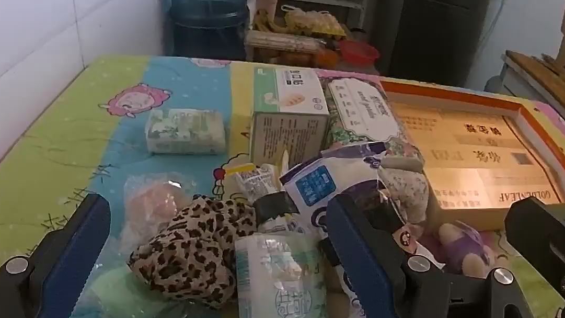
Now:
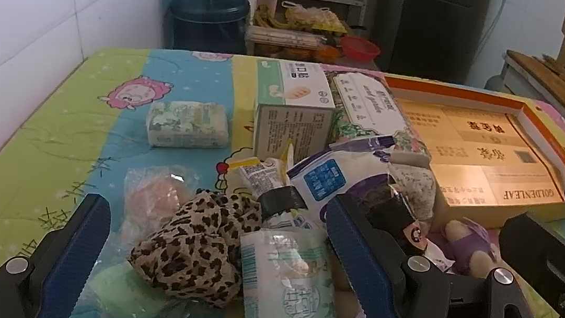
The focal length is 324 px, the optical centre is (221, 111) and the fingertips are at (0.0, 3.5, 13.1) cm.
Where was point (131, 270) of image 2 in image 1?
[130, 273]
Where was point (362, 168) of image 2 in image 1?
[353, 174]
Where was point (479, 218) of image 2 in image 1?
[472, 220]
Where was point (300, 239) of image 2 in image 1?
[293, 243]
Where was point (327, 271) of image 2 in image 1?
[319, 274]
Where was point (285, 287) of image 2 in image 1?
[278, 290]
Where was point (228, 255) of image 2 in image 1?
[222, 258]
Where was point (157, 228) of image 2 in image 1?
[155, 233]
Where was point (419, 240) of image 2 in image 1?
[408, 244]
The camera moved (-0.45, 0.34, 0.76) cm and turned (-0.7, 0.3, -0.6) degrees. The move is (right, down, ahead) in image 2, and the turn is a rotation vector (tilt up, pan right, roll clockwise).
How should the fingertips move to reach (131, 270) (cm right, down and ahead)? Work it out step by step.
Match in image 1: (130, 273)
Lens distortion: too large to triangulate
Depth ≈ 16.5 cm
Right of the camera ≈ -5.2 cm
Down from the camera ≈ 9.1 cm
Offset = (right, down, depth) − fingertips = (-5.2, 9.1, 16.5) − (0.0, 3.5, 13.1) = (-5.2, 5.6, 3.4) cm
Is that point where the fingertips would close? no
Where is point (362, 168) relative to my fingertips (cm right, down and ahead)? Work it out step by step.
Match in image 1: (353, 174)
Lens distortion: too large to triangulate
Depth ≈ 17.1 cm
Right of the camera ≈ 8.1 cm
Down from the camera ≈ 3.2 cm
Offset = (right, down, depth) − fingertips = (8.1, 3.2, 17.1) − (0.0, 3.5, 13.1) = (8.1, -0.3, 4.0) cm
Is that point where the fingertips would close? no
